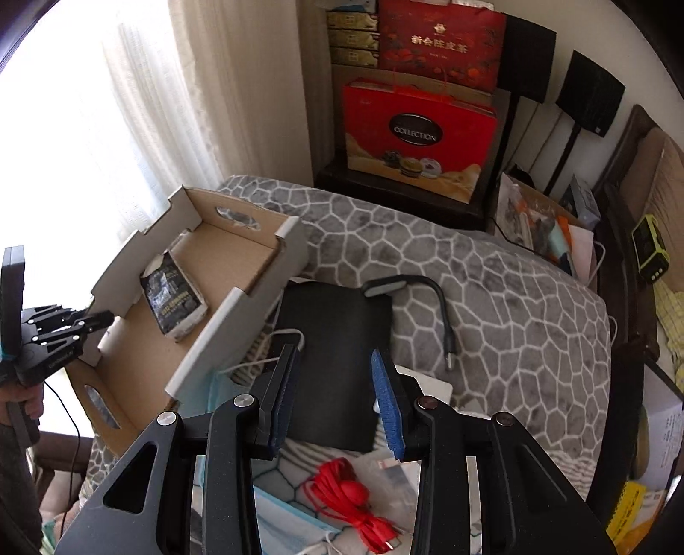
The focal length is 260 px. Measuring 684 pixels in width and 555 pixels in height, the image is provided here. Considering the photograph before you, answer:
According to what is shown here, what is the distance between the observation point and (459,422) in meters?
0.065

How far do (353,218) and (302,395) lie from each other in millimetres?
199

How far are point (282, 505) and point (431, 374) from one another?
15.7 centimetres

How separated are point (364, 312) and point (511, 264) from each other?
0.609 feet

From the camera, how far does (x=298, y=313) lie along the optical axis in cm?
23.4

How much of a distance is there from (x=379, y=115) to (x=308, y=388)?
53.9cm

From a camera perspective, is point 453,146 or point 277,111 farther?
point 453,146

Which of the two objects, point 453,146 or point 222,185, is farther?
point 453,146

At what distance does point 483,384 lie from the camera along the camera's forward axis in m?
0.194

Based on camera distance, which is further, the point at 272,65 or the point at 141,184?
the point at 141,184

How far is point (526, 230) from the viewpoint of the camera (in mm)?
493

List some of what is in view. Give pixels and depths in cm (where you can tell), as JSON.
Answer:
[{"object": "red cable", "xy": [355, 500]}, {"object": "black tissue pack", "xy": [173, 294], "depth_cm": 22.6}, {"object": "open cardboard box", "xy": [240, 256], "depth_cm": 27.8}, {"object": "black USB lamp", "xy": [388, 287], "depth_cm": 23.5}, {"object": "blue face mask", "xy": [291, 525]}, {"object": "grey honeycomb blanket", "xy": [492, 299], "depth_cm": 23.6}]

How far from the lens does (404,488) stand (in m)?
0.152

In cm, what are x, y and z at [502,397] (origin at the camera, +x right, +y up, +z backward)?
(15.0, -10.2, -18.5)

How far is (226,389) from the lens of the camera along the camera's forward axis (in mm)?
184

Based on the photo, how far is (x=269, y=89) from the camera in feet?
1.191

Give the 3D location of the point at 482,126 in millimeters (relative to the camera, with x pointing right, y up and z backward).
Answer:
(291, 313, -392)

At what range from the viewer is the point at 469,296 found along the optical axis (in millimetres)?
239
